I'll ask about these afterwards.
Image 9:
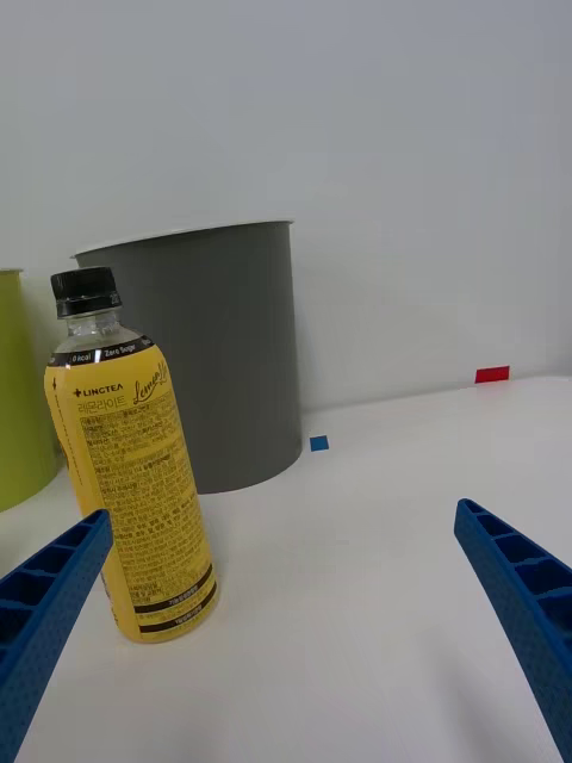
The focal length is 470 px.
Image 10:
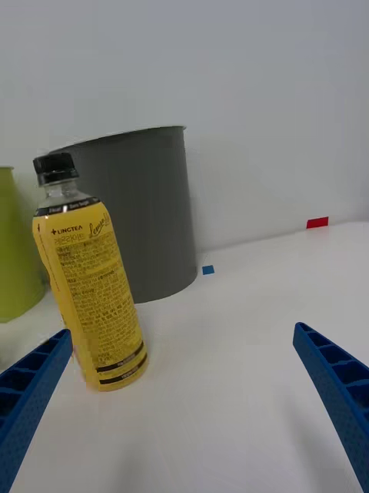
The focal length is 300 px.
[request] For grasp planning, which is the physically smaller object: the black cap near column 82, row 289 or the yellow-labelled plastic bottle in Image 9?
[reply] black cap
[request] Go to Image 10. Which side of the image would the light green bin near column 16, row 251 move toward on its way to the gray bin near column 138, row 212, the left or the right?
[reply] right
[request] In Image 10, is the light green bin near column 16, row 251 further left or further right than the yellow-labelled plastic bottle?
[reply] left
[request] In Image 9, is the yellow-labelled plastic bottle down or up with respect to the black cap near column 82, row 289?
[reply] down
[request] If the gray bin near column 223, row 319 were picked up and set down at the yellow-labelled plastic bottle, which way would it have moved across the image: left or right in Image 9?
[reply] left
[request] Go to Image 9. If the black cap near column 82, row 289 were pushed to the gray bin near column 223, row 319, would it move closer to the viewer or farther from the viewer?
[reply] farther
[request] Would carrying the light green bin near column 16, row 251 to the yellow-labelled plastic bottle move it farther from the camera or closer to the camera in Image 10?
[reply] closer
